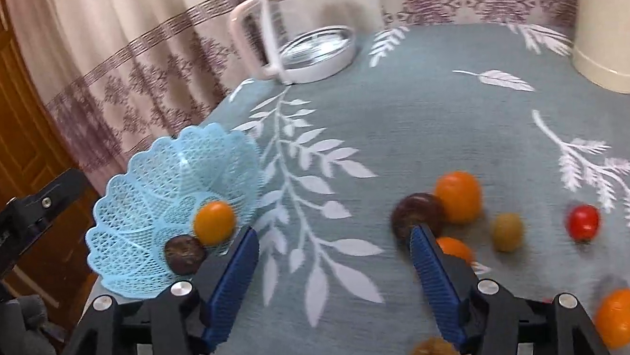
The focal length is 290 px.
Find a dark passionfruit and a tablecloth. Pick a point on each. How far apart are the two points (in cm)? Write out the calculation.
Dark passionfruit: at (417, 216), depth: about 19.9 cm
Tablecloth: at (432, 107), depth: about 32.2 cm
Offset across the image: about 11.3 cm
Depth offset = 32.2 - 19.9 = 12.3 cm
Distance = sqrt(offset across the image^2 + depth offset^2) = sqrt(11.3^2 + 12.3^2) = 16.7 cm
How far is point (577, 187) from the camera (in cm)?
18.7
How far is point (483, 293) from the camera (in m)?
0.069
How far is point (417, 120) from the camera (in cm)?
31.3
